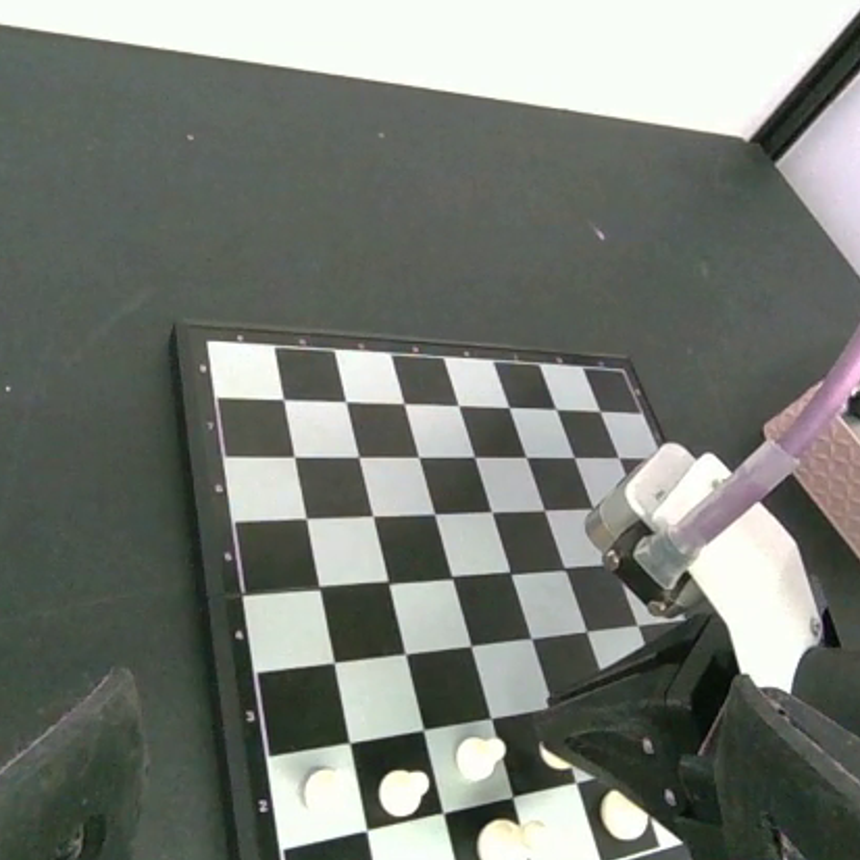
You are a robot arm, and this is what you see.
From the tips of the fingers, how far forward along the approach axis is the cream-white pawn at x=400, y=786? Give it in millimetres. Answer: Around 146 mm to go.
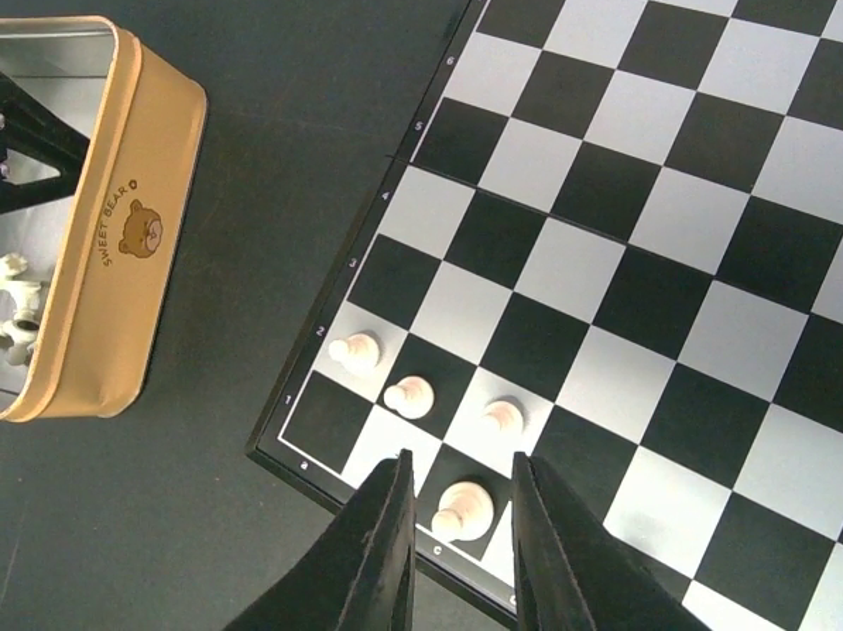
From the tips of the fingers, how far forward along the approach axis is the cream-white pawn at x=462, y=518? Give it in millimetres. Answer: Around 64 mm to go.
